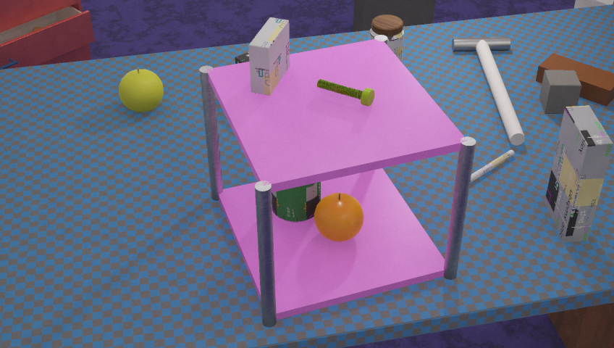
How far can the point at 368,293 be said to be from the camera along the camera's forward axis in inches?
45.68

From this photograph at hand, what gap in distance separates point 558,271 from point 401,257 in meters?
0.221

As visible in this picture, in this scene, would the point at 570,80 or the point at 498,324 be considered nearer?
the point at 570,80

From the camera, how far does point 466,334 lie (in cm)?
233.8

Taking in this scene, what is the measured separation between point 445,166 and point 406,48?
0.381 metres

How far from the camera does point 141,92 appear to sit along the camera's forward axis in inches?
57.83

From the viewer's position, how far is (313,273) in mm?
1179

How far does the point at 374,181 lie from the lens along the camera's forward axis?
1339 millimetres

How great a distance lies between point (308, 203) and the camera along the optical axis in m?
1.243

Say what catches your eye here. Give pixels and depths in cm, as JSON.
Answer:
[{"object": "block", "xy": [559, 90], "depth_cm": 147.6}, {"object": "bolt", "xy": [349, 91], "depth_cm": 111.5}]

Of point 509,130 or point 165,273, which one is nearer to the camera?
point 165,273

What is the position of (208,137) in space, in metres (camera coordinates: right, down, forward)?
(-0.145, -0.054, 1.250)

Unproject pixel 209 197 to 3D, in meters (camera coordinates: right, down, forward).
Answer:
(-0.151, 0.037, 1.329)

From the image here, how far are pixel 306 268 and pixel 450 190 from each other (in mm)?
292

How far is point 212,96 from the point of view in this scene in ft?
3.962

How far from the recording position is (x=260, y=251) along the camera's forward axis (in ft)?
3.407

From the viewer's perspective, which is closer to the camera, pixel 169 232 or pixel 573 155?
pixel 573 155

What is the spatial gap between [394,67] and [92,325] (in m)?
0.537
